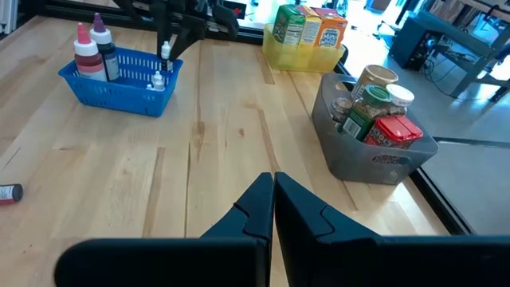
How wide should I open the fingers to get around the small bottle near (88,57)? 0.03 m.
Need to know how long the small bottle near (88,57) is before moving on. 0.08 m.
